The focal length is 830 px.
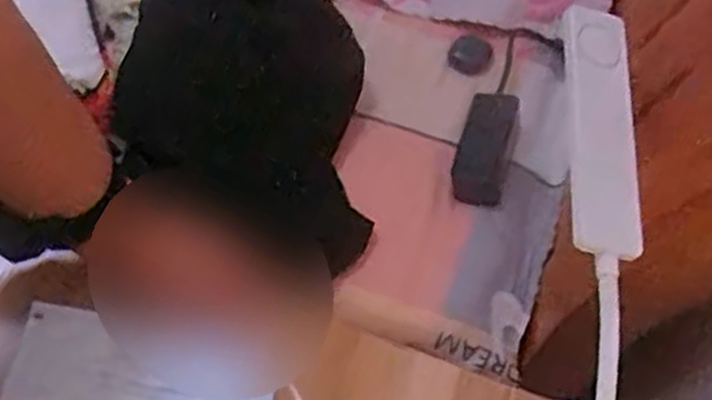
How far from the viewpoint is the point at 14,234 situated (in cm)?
50.1

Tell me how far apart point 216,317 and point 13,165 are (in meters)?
0.18

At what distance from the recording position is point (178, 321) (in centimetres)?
54.9

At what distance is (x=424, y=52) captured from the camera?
1.00 metres

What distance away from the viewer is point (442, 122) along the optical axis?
950 mm

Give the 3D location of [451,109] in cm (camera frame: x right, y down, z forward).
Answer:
(10.9, -10.4, 95.3)

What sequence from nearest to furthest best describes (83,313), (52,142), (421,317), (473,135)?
(52,142) < (83,313) < (421,317) < (473,135)

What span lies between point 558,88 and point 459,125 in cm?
16.0

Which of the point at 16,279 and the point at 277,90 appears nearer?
the point at 16,279

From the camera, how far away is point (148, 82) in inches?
34.90

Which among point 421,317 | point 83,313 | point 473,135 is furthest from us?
point 473,135

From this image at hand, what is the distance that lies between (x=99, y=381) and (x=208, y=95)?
0.43 metres

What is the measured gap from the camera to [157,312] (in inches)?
21.60

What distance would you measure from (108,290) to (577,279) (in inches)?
21.39

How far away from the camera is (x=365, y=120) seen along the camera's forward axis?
97.4cm

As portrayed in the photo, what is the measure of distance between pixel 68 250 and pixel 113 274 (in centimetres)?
4.1

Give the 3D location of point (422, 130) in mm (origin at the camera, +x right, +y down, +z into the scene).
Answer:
(76, -81, 957)

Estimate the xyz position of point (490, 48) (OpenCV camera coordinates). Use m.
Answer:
(0.161, -0.182, 1.001)

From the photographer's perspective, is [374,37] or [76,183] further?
[374,37]

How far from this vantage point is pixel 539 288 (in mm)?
921

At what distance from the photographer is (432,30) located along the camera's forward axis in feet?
3.41

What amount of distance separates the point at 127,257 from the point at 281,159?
0.36m
